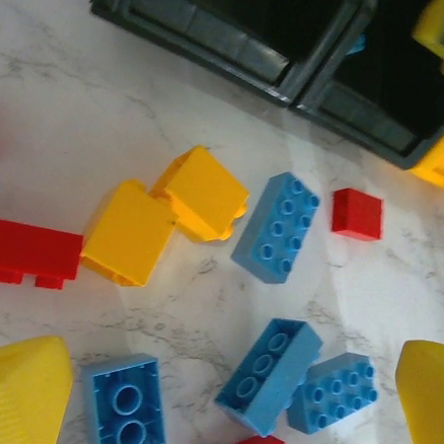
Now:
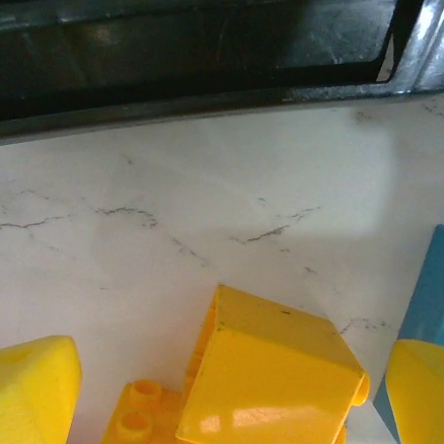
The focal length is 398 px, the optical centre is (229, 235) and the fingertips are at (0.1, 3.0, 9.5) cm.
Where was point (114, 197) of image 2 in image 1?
[138, 94]
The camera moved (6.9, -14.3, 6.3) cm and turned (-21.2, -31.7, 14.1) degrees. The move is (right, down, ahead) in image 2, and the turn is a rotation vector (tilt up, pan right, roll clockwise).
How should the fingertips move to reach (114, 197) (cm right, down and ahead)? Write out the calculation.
Match in image 1: (138, 94)
Lens distortion: small
Corrected for the turn = (138, 94) rotated by (21.2, 31.7, -14.1) degrees = (308, -104)
Parallax in y = -104 - 197 = -301 px
Pixels from centre = -104 - 235 = -339 px
Depth = (focal length * move down - pixels from centre * move ahead) / parallax = (398 * (-14.3) - (-339) * 6.3) / (-301) = (-5691.4 - (-2135.7)) / (-301) = -3555.7 / (-301) = 11.8 cm
Right of the camera = (x - centre x) * depth / focal length = (114 - 229) * 11.8 / 398 = -3.4 cm
Down from the camera = (y - centre y) * depth / focal length = (197 - 235) * 11.8 / 398 = -1.1 cm
From the fingertips = (right, down, depth) - fingertips = (-3.4, -1.1, 11.8) - (0.1, 3.0, 9.5) = (-3.5, -4.1, 2.3) cm
Between the fingers? no
